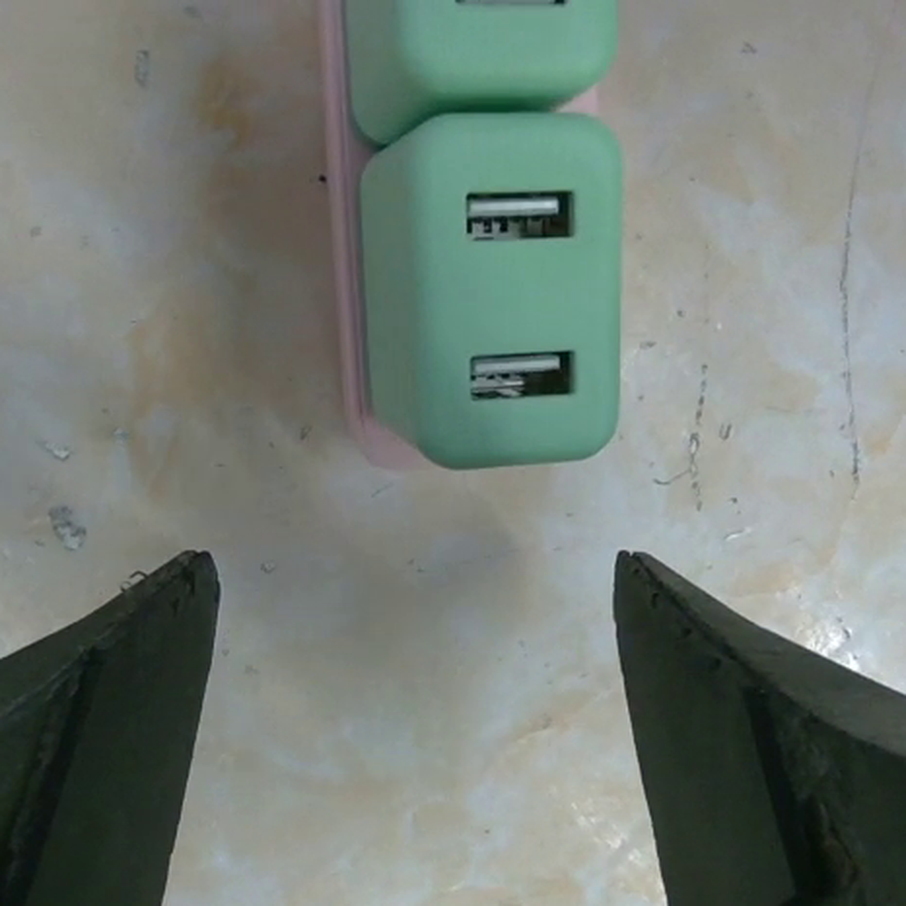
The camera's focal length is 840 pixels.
The gap from the gripper tips to the green plug at (x=494, y=193) is around 76 millimetres.
